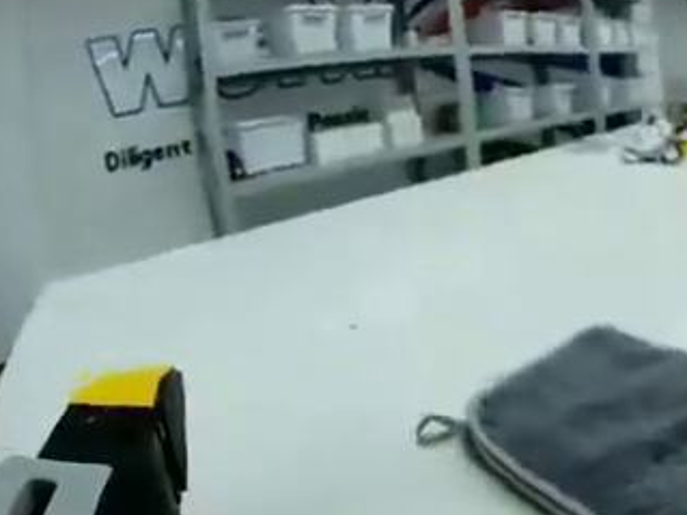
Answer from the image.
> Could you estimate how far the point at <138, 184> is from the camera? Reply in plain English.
The range from the camera to the point at <138, 184> is 2.57 metres.
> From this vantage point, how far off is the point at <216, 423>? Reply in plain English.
The point at <216, 423> appears at a camera distance of 0.40 metres.
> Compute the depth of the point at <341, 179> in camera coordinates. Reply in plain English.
Along the camera's viewing axis, the point at <341, 179> is 3.09 metres out.
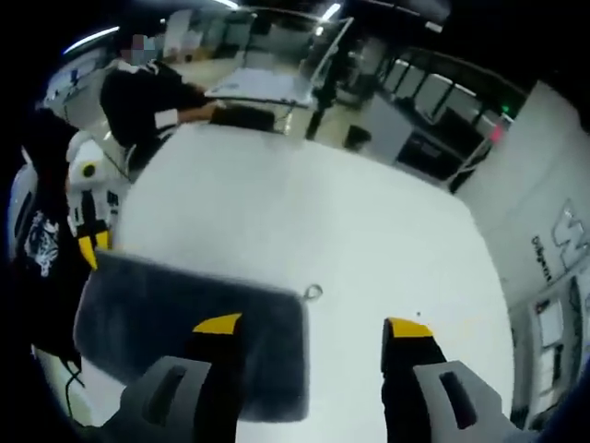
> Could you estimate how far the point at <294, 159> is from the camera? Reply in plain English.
The range from the camera to the point at <294, 159> is 0.46 metres.
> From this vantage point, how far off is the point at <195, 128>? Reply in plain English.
The point at <195, 128> appears at a camera distance of 0.43 metres.
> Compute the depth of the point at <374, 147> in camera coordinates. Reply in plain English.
Along the camera's viewing axis, the point at <374, 147> is 2.26 metres out.
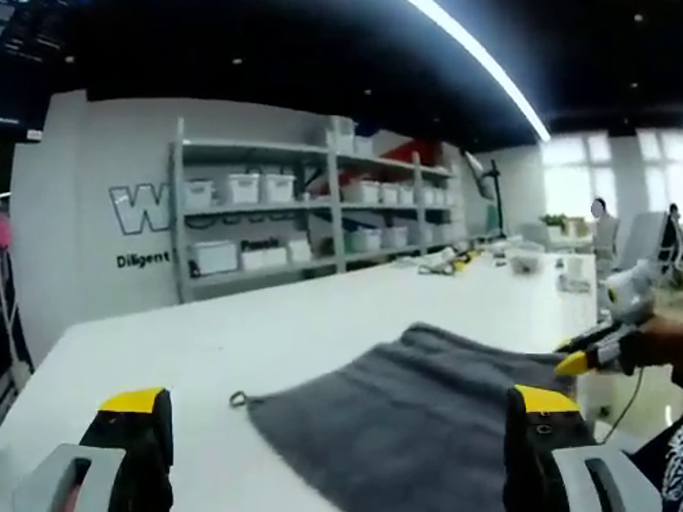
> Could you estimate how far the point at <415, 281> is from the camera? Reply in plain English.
The range from the camera to the point at <415, 281> is 1.10 metres.
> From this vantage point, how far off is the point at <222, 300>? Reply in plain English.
The point at <222, 300> appears at a camera distance of 1.04 metres.
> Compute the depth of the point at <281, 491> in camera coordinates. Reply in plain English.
Along the camera's viewing axis, the point at <281, 491> is 0.19 metres out.
